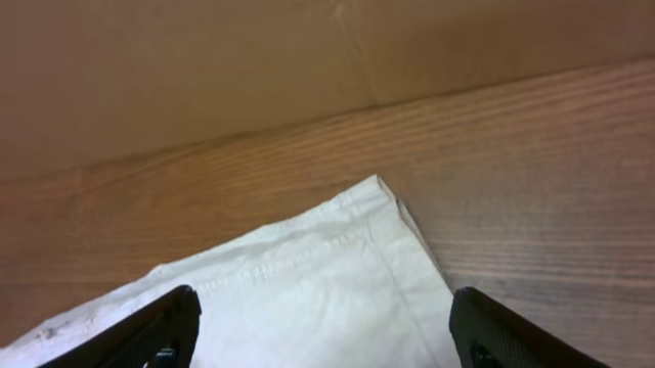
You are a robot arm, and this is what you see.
Question: When you look at this picture and think about how far things are from the camera, which would you say is nearer, the surface at <422, 342> or the surface at <347, 141>?
Answer: The surface at <422, 342>.

Question: distance from the surface at <422, 342> to the surface at <597, 85>?
Answer: Approximately 23.0 centimetres.

Question: Compute the depth of the surface at <506, 33> in camera coordinates.
Answer: Approximately 22.8 centimetres.

Question: Which of the surface at <171, 337> and the surface at <597, 85> is at the front, depth-wise?
Answer: The surface at <171, 337>.

Question: Compute the norm of the vector from the surface at <347, 141> to the surface at <506, 33>.
Answer: Approximately 15.1 centimetres.

Question: What is the distance between the camera and the surface at <192, 175>?
Answer: Approximately 38.2 centimetres.

Question: If I drew a straight line from the surface at <171, 337> to the surface at <565, 105>, how long would it be?
Answer: Approximately 29.5 centimetres.

Question: distance camera the surface at <565, 105>
Answer: Approximately 25.0 centimetres.

